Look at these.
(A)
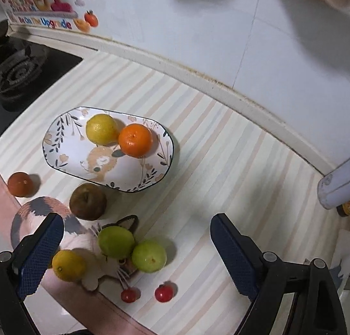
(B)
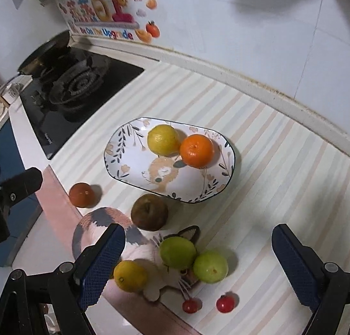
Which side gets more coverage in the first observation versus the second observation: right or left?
right
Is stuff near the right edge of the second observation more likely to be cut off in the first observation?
no
